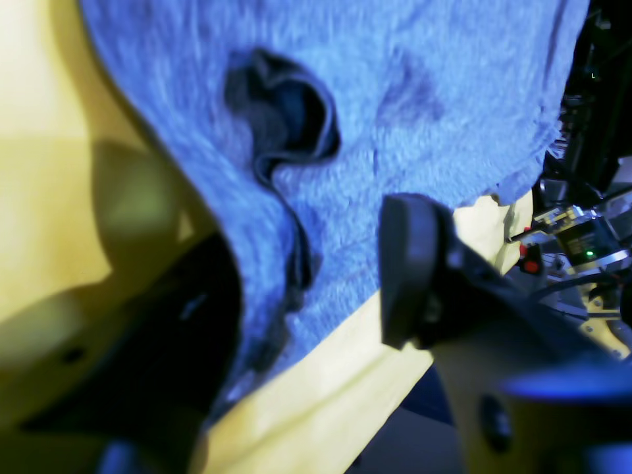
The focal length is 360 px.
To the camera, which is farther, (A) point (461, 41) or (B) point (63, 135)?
(A) point (461, 41)

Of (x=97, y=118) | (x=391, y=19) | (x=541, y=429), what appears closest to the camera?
(x=541, y=429)

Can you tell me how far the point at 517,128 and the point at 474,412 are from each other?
0.350 meters

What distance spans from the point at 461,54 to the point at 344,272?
146mm

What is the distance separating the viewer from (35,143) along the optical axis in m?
0.071

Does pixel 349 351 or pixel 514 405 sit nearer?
pixel 514 405

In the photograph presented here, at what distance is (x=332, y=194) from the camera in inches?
5.11

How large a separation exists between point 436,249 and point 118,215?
0.076 metres

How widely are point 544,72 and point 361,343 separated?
0.381 meters

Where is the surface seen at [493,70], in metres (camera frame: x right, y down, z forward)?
(0.128, -0.120, 0.249)

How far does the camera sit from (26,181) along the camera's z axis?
7.2 cm

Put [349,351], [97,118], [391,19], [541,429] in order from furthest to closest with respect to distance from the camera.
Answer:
[349,351]
[391,19]
[97,118]
[541,429]

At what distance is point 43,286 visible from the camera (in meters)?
0.080

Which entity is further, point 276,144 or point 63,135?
point 276,144

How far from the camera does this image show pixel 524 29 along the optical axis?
28.3 centimetres

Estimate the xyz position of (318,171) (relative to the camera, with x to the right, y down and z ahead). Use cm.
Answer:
(0.1, -2.2, 12.1)

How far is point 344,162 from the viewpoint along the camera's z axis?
0.131 meters

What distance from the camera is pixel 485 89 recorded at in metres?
0.245

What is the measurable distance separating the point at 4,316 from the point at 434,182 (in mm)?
186

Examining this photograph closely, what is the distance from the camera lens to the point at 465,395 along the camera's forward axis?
7.7 centimetres

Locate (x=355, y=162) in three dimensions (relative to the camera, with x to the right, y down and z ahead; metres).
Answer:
(0.015, -0.028, 0.136)

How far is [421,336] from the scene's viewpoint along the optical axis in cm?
9.2

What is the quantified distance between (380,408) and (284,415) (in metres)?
0.121
